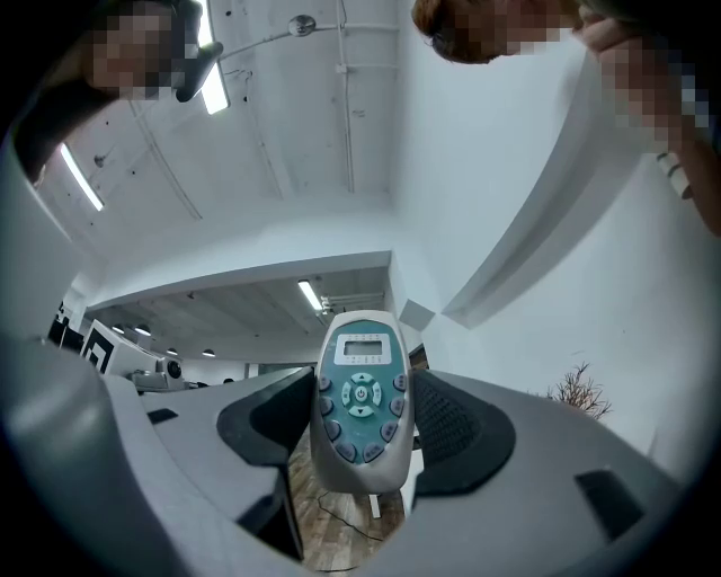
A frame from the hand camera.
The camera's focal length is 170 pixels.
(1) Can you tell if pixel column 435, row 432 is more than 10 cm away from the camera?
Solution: no
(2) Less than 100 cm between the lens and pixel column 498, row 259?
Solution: yes
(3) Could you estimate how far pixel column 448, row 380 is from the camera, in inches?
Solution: It's roughly 2.7 in from the lens.
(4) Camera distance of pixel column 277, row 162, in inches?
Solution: Approximately 63.2 in.
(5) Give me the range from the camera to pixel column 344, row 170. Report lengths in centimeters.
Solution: Estimated at 186.8 cm.
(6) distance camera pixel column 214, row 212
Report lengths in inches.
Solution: That's 79.1 in.
